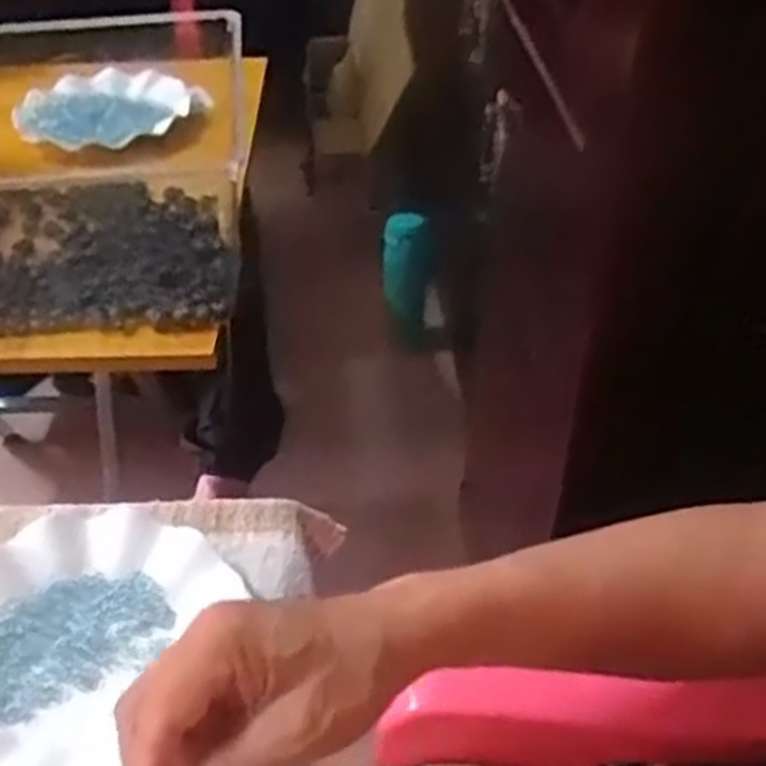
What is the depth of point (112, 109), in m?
1.002
